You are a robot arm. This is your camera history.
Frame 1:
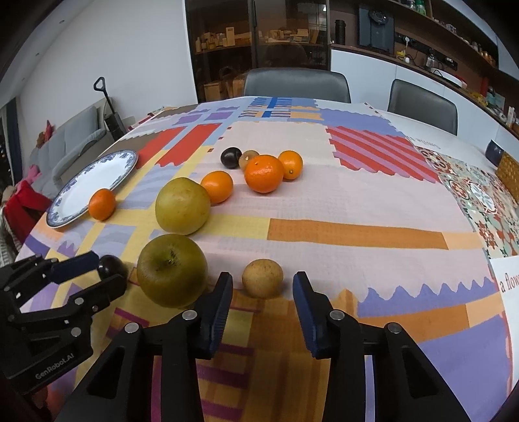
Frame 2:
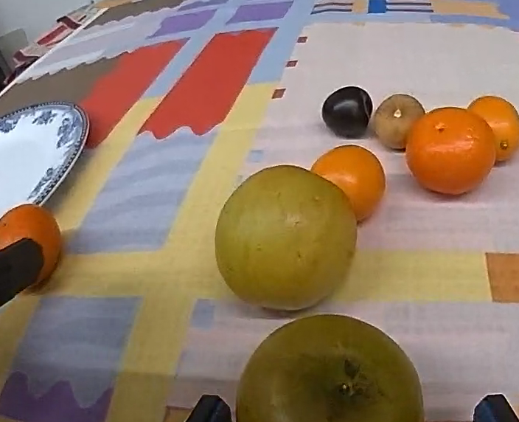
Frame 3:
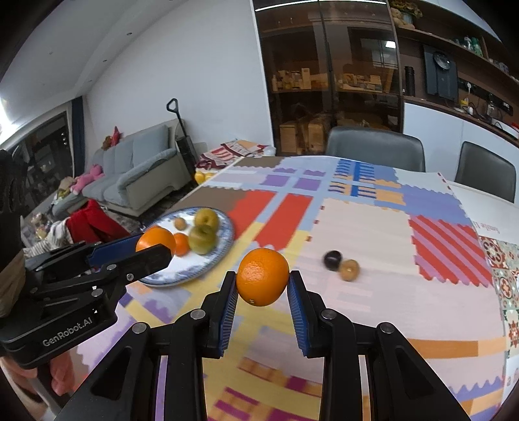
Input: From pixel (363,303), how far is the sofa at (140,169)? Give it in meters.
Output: 1.909m.
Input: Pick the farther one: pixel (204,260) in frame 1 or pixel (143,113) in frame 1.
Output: Pixel (143,113) in frame 1.
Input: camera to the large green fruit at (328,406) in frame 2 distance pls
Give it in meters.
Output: 0.092m.
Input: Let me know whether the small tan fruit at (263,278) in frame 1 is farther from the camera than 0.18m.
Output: No.
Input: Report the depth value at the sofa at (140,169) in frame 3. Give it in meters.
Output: 1.530m.
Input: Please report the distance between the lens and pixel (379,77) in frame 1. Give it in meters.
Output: 0.732m.
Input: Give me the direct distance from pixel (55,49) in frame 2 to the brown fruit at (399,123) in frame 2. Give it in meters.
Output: 0.516m.
